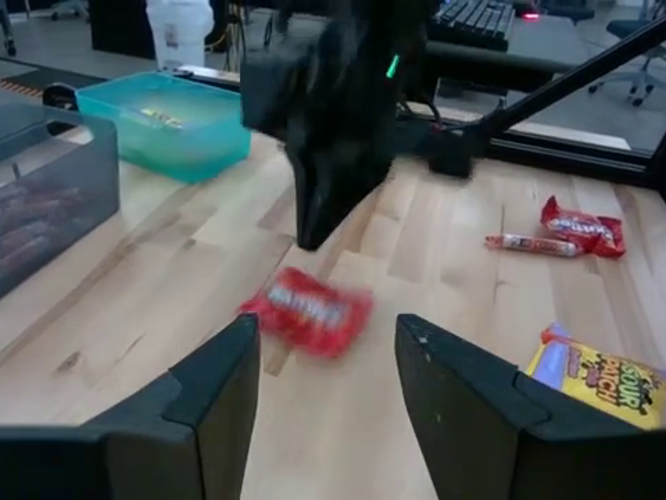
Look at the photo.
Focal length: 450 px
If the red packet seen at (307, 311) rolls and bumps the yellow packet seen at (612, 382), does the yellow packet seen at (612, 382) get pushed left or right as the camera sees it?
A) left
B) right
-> B) right
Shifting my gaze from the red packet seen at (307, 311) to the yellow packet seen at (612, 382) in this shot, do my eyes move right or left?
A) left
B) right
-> B) right
